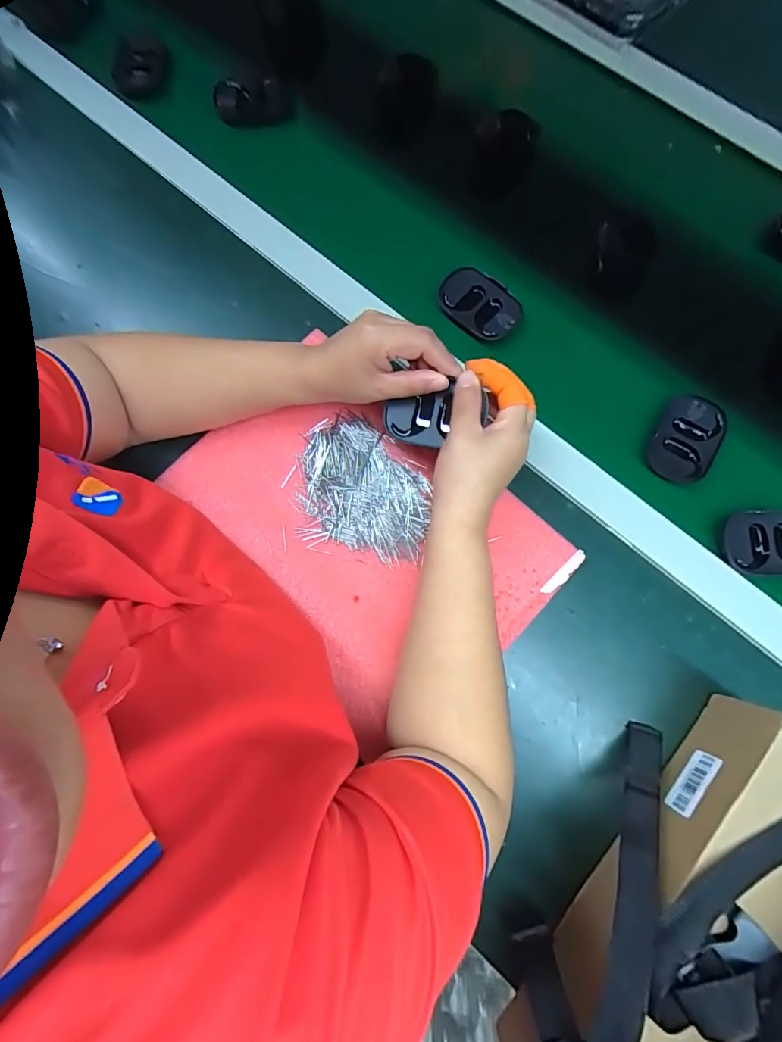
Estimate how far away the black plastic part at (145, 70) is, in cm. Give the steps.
Endpoints: (142, 31), (142, 102)
Actual size ≈ 8.7 cm
Size in the image = 102 - 31 = 71 px
Focal length ≈ 450 px
Distance = focal length · actual size / size in the image = 450 · 8.7 / 71 = 55.1 cm
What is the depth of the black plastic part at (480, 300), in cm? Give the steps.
Endpoints: (444, 278), (513, 332)
Actual size ≈ 9.0 cm
Size in the image = √((513 - 444)² + (332 - 278)²) = 88 px
Distance = focal length · actual size / size in the image = 450 · 9.0 / 88 = 46.0 cm
